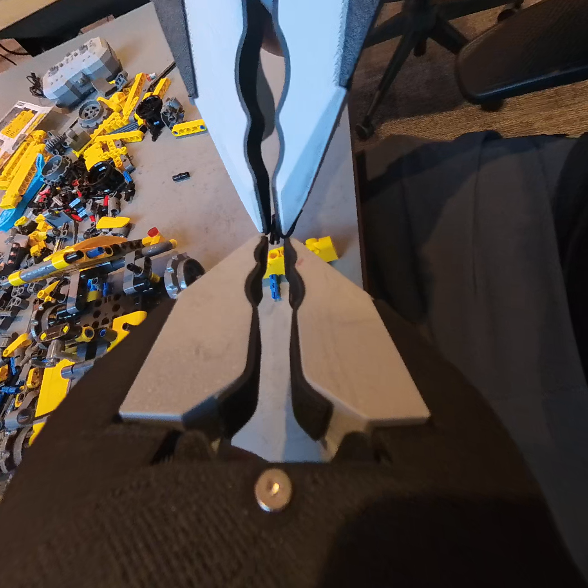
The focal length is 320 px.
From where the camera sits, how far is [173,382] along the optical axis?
0.071 metres

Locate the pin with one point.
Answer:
[272, 240]

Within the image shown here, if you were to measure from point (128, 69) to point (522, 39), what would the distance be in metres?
0.447

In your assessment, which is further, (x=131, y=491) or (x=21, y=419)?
(x=21, y=419)

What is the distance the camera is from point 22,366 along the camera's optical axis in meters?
0.248

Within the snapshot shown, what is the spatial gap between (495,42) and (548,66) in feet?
0.181

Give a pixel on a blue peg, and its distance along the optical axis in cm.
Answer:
[275,287], 20.6 cm

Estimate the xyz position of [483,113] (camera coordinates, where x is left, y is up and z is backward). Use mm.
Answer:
(-588, 563, -971)

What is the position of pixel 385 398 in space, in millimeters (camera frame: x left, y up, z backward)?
(-19, -22, -71)

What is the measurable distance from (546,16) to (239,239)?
0.321 metres

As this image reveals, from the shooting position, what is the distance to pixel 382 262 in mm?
295

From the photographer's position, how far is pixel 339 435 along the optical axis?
72mm

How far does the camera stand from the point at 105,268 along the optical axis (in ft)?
0.787

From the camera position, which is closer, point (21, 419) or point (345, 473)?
point (345, 473)

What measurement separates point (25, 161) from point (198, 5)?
37.9 centimetres

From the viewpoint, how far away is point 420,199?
0.964 feet

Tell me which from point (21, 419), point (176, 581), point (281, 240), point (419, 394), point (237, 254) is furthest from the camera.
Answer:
point (21, 419)

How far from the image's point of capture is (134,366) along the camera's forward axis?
0.243 ft

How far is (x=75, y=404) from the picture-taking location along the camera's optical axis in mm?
66

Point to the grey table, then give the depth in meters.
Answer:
[210, 203], 0.259 meters
